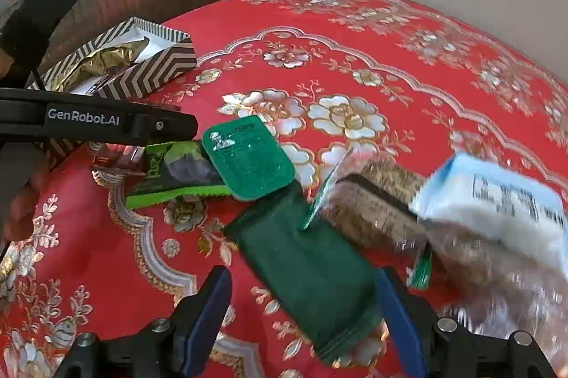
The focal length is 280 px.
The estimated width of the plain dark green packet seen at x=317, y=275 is 4.5 cm.
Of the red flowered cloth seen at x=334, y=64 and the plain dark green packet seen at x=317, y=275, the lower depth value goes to the plain dark green packet.
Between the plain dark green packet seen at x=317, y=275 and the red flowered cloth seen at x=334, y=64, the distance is 20.9 cm.
